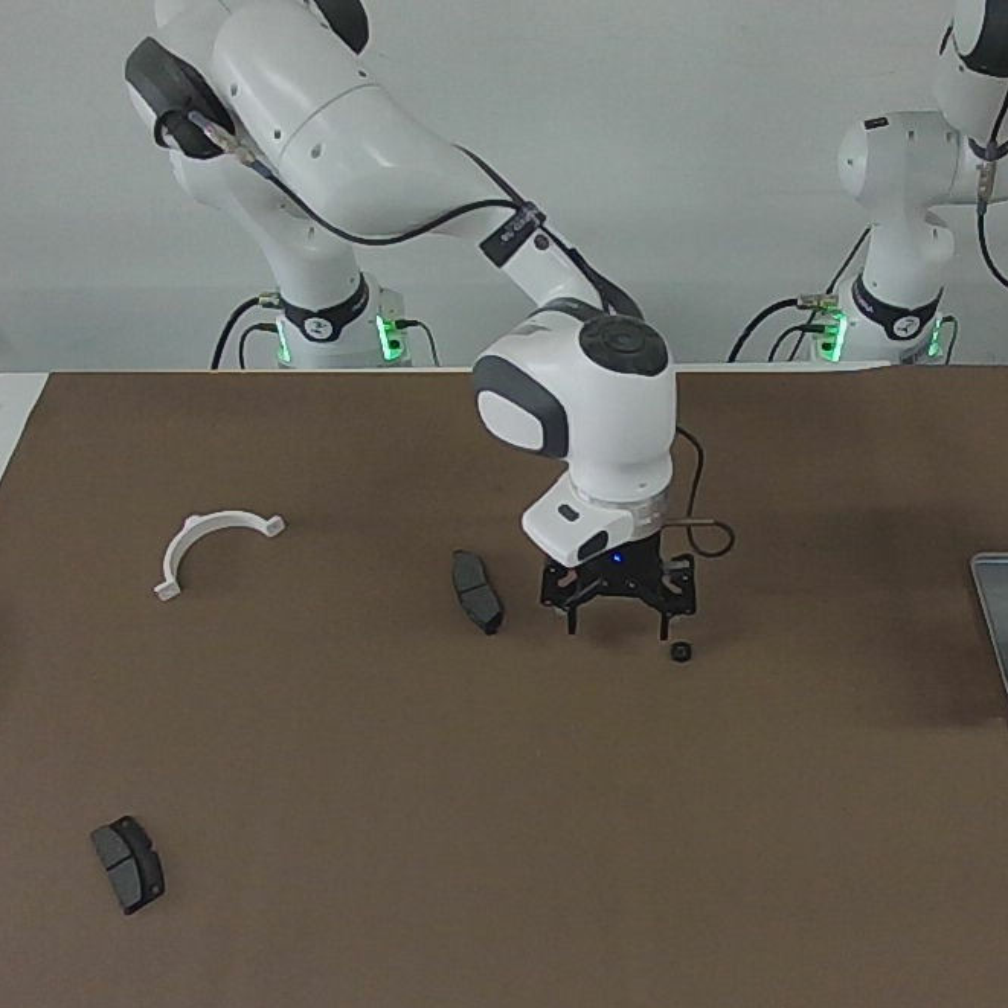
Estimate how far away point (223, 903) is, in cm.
83.5
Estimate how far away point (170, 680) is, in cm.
96.4
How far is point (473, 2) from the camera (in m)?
1.465
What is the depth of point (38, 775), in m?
0.902
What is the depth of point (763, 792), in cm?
90.4
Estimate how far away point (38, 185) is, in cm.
167.9
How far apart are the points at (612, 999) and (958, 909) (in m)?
0.320
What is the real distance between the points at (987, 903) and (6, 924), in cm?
87.0
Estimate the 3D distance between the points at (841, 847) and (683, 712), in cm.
19.6
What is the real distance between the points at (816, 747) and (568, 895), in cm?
28.2
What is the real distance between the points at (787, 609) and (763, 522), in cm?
12.1
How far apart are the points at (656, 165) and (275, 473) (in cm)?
96.6
